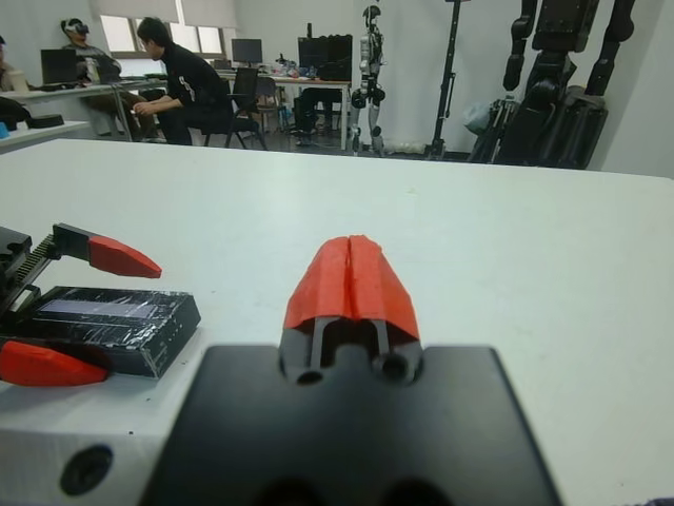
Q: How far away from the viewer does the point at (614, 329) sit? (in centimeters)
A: About 20.8 cm.
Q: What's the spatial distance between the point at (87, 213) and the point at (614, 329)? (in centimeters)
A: About 50.0 cm.
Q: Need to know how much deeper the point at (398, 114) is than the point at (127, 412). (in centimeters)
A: About 261.4 cm.
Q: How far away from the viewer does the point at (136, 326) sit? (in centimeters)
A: About 17.6 cm.
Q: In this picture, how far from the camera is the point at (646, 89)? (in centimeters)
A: About 150.4 cm.
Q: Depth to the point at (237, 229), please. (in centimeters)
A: About 32.1 cm.
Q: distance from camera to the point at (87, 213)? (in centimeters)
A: About 34.8 cm.
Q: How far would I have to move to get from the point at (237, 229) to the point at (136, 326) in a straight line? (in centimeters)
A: About 16.4 cm.
